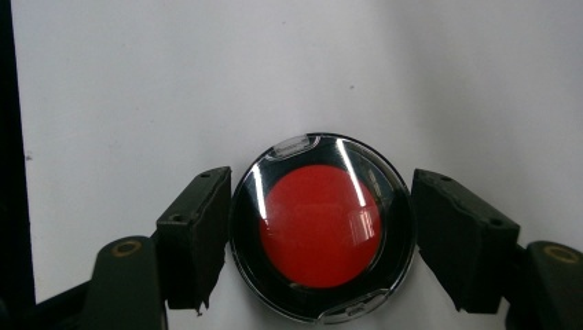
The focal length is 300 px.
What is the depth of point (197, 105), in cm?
12.1
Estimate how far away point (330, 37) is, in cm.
12.6
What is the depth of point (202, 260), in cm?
6.9
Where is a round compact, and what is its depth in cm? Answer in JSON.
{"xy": [322, 223], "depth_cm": 8.3}
